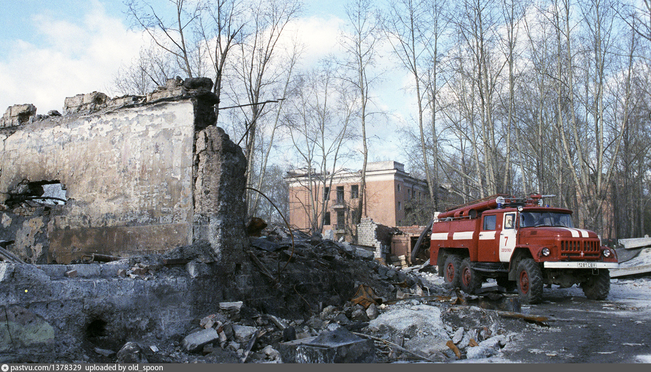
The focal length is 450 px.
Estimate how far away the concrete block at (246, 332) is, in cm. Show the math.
Edges: (231, 326), (257, 329)
Real size: about 32.7 cm
Size in pixels = sqrt((257 - 231)^2 + (329 - 326)^2) = 26 px
Distance = focal length * real size / size in pixels = 450 * 32.7 / 26 = 566.0 cm
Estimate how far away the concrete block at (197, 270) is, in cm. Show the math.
Edges: (186, 269), (210, 269)
Real size: about 32.7 cm
Size in pixels = 210 - 186 = 24 px
Distance = focal length * real size / size in pixels = 450 * 32.7 / 24 = 613.1 cm
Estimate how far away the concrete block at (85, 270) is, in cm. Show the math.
Edges: (66, 271), (100, 270)
Real size: about 38.7 cm
Size in pixels = sqrt((100 - 66)^2 + (271 - 270)^2) = 34 px
Distance = focal length * real size / size in pixels = 450 * 38.7 / 34 = 512.2 cm
